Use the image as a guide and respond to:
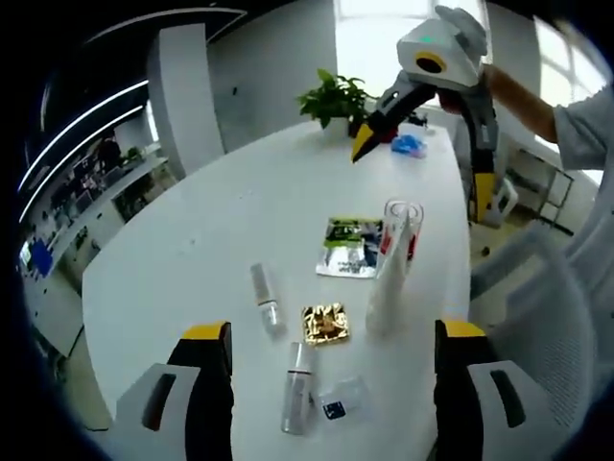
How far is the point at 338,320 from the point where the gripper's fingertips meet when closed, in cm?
16.5

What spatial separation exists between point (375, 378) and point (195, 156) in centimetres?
282.9

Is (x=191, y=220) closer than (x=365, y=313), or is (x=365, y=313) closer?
(x=365, y=313)

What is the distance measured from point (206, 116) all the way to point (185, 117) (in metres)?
0.328

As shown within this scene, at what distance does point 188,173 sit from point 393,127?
8.851 ft

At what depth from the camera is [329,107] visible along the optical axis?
798 mm

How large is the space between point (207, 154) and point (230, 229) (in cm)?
251.1

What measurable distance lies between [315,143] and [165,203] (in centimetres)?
74.6

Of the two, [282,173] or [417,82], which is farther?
[282,173]

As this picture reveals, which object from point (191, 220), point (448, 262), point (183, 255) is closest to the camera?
point (448, 262)

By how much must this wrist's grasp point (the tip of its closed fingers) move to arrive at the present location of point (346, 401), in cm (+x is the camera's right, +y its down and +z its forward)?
(2.6, 14.8, 6.1)

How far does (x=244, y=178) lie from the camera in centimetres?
68.0

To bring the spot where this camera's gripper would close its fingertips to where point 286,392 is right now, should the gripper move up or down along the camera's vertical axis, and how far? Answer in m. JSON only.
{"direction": "down", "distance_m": 0.127}

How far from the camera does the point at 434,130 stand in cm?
118.5

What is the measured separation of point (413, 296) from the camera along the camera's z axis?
0.290 metres

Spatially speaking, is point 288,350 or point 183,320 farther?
point 183,320

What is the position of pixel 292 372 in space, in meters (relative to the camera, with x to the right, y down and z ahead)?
(-0.041, 0.158, 0.198)

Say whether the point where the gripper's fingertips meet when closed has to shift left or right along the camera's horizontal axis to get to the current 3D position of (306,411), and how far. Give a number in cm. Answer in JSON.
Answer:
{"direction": "left", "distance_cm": 2.0}

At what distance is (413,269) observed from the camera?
329 mm

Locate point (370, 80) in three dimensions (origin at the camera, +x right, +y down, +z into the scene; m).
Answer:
(0.470, -1.680, 1.673)

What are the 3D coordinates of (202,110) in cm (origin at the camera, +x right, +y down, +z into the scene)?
(-158.5, -160.8, 186.7)

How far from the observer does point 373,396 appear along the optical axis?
188 millimetres

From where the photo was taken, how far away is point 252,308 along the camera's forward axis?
29.5 cm

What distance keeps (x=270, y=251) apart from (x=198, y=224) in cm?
27.3

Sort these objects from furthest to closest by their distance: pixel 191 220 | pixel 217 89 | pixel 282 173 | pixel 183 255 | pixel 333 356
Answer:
pixel 217 89, pixel 282 173, pixel 191 220, pixel 183 255, pixel 333 356

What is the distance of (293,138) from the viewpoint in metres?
1.050

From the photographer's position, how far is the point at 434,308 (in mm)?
268
